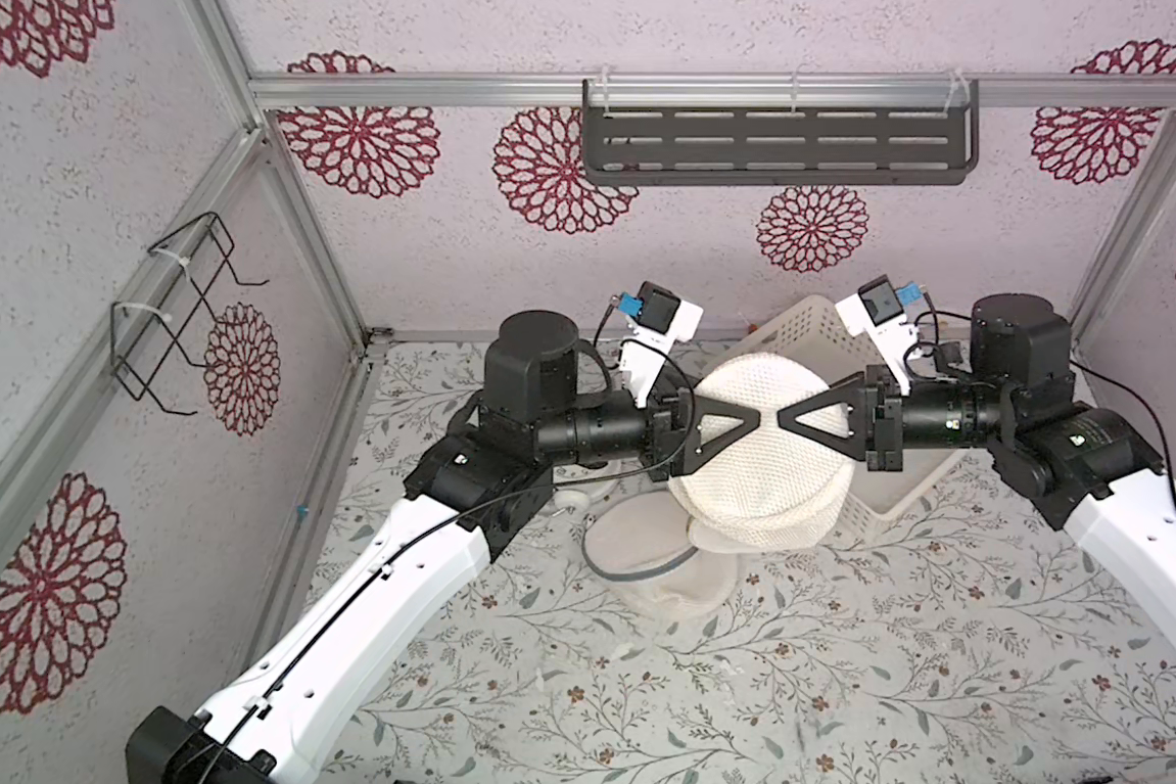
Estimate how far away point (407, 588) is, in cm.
47.0
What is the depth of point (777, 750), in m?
0.83
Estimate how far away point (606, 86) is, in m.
0.93
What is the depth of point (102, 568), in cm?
74.3
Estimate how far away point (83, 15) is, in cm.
70.8
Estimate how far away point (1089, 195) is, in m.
1.11
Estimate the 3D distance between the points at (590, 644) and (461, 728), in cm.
16.7
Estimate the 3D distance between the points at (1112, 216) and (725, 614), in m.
0.81
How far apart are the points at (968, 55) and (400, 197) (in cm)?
78.7
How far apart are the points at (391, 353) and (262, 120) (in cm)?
38.8
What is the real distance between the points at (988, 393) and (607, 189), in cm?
67.6
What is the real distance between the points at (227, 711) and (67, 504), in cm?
42.9
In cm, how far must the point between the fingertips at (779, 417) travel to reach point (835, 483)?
7.5
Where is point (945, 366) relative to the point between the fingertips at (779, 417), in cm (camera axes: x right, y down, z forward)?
12.4, -4.1, -5.6
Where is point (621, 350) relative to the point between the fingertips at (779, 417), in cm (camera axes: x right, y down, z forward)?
-13.1, -5.4, -6.1
